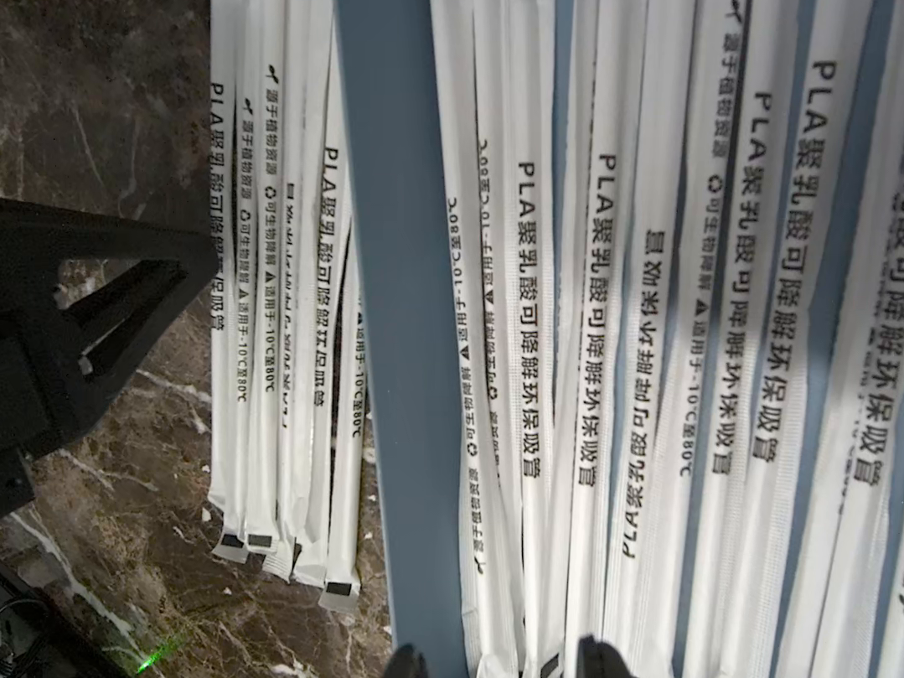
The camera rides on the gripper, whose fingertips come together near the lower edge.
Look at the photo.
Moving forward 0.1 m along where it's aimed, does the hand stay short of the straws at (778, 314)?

No

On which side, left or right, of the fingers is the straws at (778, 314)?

Right

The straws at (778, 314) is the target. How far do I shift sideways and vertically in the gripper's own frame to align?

0.070 m to the right, 0.030 m up

